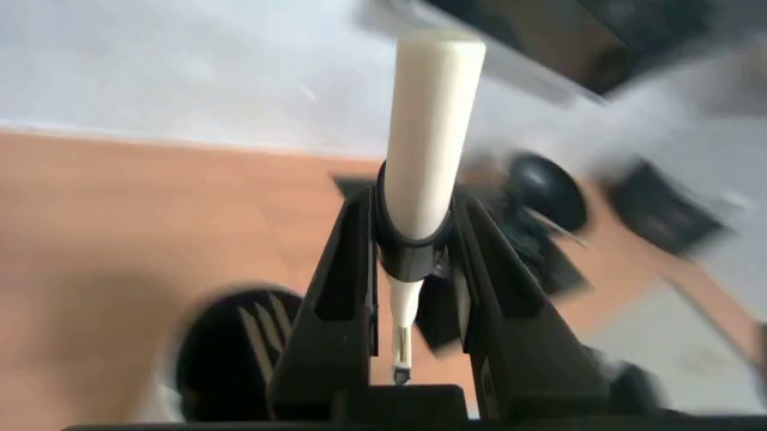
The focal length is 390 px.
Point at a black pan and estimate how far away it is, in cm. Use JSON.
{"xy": [545, 192], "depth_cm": 107.6}
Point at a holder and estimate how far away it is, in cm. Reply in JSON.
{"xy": [223, 360], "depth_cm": 27.5}
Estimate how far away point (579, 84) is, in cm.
91.7
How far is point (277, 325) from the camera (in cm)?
30.2
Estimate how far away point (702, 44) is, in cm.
81.4
